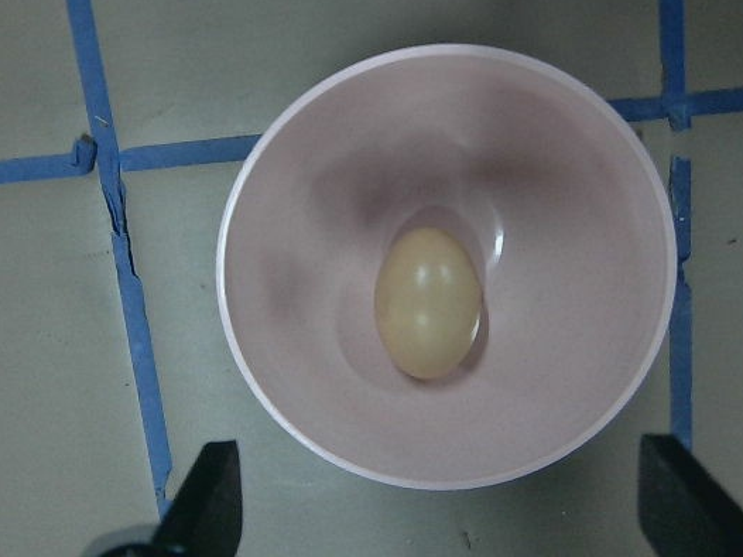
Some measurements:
Q1. how far should the hand go to the side and up or down to be in front of the bowl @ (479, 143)
In inches, please.
A1. right 1.0 and up 3.0

Q2. Check whether the egg sits less than 7 in away from the jaw tips. True or false?
A2. True.

Q3. For this image, determine the depth of the bowl. In inches, please. Number only.
A3. 10.3

